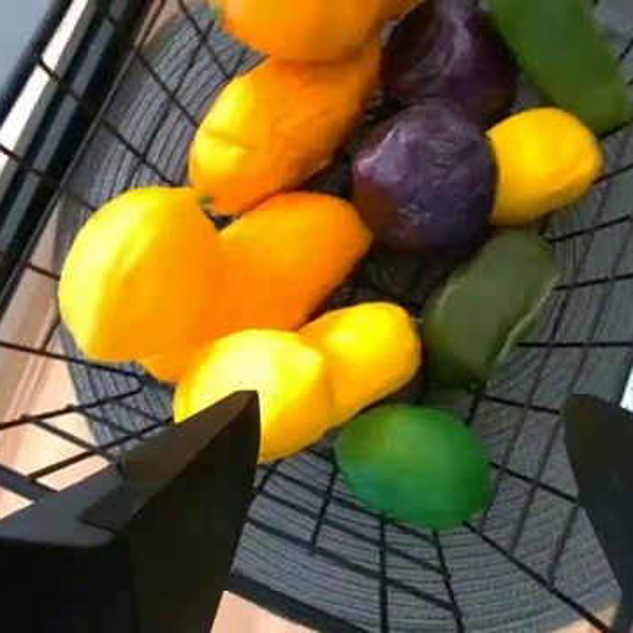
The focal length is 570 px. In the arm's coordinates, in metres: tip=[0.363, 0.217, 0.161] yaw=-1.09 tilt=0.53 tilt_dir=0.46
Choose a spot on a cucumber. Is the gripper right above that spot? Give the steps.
Cucumber: at (547, 46)
Where the gripper would land: (396, 424)
Error right in the picture ≈ 0.066 m
Error up in the picture ≈ 0.159 m
Picture right, in the arm's axes = (cos(yaw), sin(yaw)) = (cos(-1.09), sin(-1.09)) = (0.462, -0.887)
Picture up, in the arm's axes = (-sin(yaw), cos(yaw)) = (0.887, 0.462)
Move = error right × picture right + error up × picture up = 0.066 × (0.462, -0.887) + 0.159 × (0.887, 0.462) = (0.172, 0.015) m
Target = tip + move = (0.363, 0.217) + (0.172, 0.015) = (0.535, 0.232) m
Length of the move = √(0.172² + 0.015²) = 0.173 m
Lined up (within 0.02 m)? 0.173 ≥ 0.02, so no
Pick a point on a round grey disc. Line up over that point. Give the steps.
Round grey disc: at (320, 552)
Where the gripper would land: (396, 424)
Error right in the picture ≈ -0.034 m
Error up in the picture ≈ -0.059 m
Picture right, in the arm's axes = (cos(yaw), sin(yaw)) = (cos(-1.09), sin(-1.09)) = (0.462, -0.887)
Picture up, in the arm's axes = (-sin(yaw), cos(yaw)) = (0.887, 0.462)
Move = error right × picture right + error up × picture up = -0.034 × (0.462, -0.887) + (-0.059) × (0.887, 0.462) = (-0.068, 0.003) m
Target = tip + move = (0.363, 0.217) + (-0.068, 0.003) = (0.295, 0.220) m
Length of the move = √((-0.068)² + 0.003²) = 0.068 m
Lined up already (within 0.02 m)? 0.068 ≥ 0.02, so no
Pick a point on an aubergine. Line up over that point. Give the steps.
Aubergine: at (426, 169)
Where the gripper would land: (396, 424)
Error right in the picture ≈ 0.011 m
Error up in the picture ≈ 0.097 m
Picture right, in the arm's axes = (cos(yaw), sin(yaw)) = (cos(-1.09), sin(-1.09)) = (0.462, -0.887)
Picture up, in the arm's axes = (-sin(yaw), cos(yaw)) = (0.887, 0.462)
Move = error right × picture right + error up × picture up = 0.011 × (0.462, -0.887) + 0.097 × (0.887, 0.462) = (0.091, 0.035) m
Target = tip + move = (0.363, 0.217) + (0.091, 0.035) = (0.454, 0.252) m
Length of the move = √(0.091² + 0.035²) = 0.097 m
Lined up already (within 0.02 m)? 0.097 ≥ 0.02, so no
